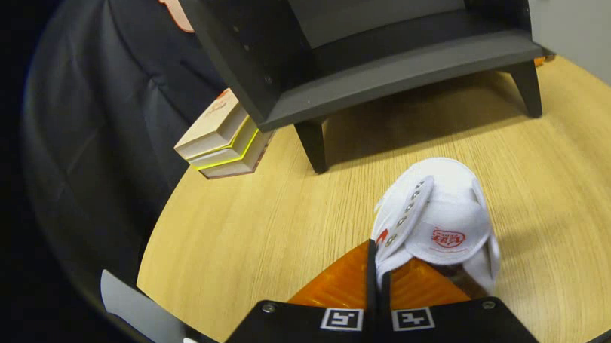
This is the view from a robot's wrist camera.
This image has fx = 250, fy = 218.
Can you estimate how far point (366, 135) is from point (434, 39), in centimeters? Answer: Approximately 18.3 cm.
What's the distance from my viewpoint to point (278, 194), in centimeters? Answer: Approximately 35.6 cm.
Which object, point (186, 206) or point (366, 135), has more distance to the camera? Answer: Point (186, 206).
